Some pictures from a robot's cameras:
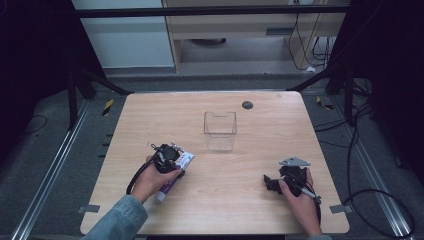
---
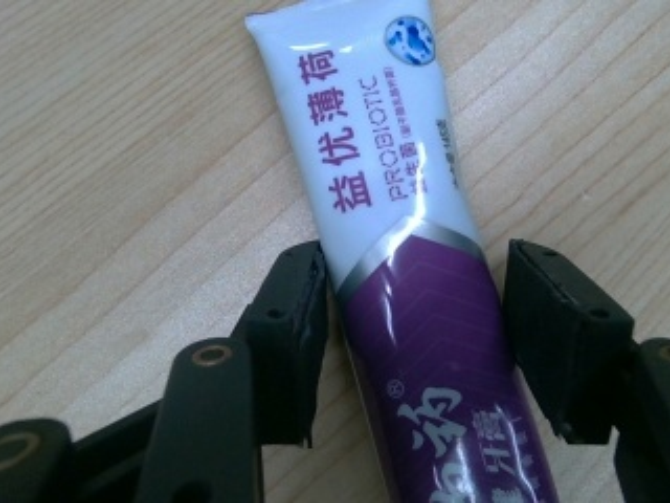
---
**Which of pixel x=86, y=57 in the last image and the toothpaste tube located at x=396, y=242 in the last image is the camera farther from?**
pixel x=86, y=57 in the last image

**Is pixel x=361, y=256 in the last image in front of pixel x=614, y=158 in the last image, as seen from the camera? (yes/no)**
yes

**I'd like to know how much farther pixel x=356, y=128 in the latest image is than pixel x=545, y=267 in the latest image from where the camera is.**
roughly 2.2 centimetres

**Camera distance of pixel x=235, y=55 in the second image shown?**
roughly 11.9 centimetres

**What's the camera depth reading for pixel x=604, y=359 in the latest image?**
roughly 6.4 centimetres

